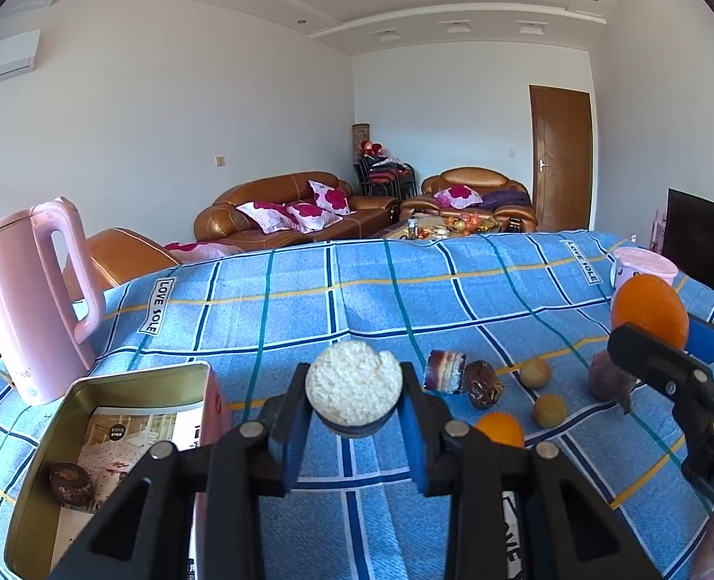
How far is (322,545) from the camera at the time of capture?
0.386ft

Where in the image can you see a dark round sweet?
[70, 483]

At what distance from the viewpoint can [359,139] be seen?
4.14 metres

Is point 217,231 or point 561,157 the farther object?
point 561,157

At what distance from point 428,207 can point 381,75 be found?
2.34 m

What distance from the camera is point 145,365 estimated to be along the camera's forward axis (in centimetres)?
26.3

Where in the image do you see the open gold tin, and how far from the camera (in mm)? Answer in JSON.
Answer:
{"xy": [114, 432], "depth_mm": 177}

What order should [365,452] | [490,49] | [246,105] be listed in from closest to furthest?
[365,452] < [246,105] < [490,49]

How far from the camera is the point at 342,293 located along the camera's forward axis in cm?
35.1

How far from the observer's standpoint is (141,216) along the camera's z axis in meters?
1.81

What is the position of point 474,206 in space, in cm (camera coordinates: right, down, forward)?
(128.5, -91.0, 305.9)

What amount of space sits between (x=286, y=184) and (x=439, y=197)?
169.9cm

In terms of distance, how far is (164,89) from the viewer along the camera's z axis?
168.9 cm

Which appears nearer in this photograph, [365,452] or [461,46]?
[365,452]

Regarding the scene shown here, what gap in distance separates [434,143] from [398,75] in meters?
1.18

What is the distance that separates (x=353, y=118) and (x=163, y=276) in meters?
4.47

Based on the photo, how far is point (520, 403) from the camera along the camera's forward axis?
20.3 centimetres

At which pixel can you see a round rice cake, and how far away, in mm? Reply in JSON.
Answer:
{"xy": [353, 385], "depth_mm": 97}

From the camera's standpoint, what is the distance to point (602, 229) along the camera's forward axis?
2.97m

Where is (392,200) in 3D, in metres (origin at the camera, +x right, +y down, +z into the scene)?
(0.422, -1.057, 3.463)
